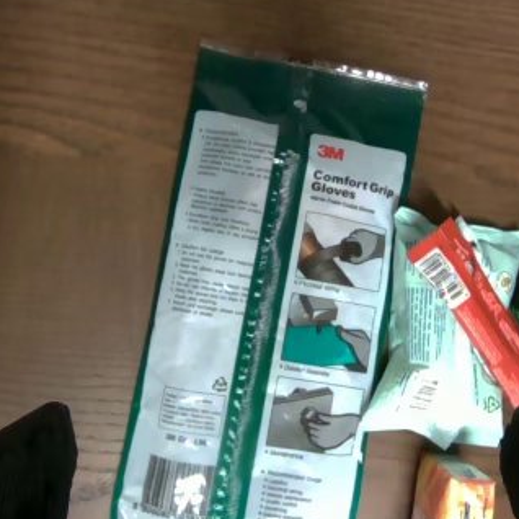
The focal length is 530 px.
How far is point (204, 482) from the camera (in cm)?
28.6
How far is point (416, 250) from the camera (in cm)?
28.7
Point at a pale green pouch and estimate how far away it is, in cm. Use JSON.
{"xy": [438, 394], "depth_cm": 28.7}
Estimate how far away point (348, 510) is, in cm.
29.7
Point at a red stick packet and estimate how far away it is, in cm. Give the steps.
Position in the image: (441, 255)
Edge pixels: (472, 343), (510, 316)
Span in pixels = sqrt((510 - 472)^2 + (343 - 316)^2) = 47 px
Actual span ≈ 2.7 cm
Distance from the camera = focal length * actual span / span in pixels = 530 * 2.7 / 47 = 30.4 cm
